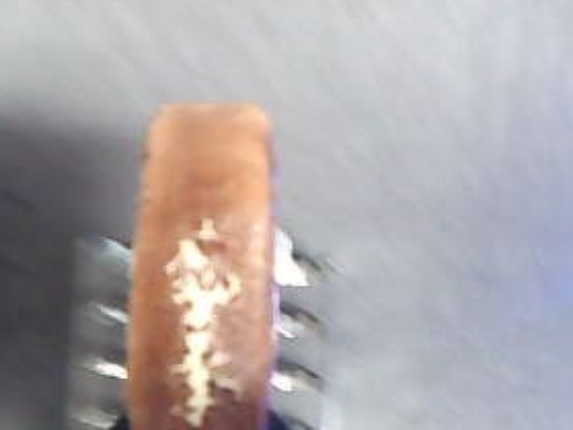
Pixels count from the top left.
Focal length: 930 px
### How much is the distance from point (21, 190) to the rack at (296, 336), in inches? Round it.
5 inches

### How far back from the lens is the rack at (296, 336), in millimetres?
324 millimetres

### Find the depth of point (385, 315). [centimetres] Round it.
32 centimetres

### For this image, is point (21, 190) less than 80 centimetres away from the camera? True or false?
true

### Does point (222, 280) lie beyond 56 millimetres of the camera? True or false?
true

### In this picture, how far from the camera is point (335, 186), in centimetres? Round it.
33 centimetres

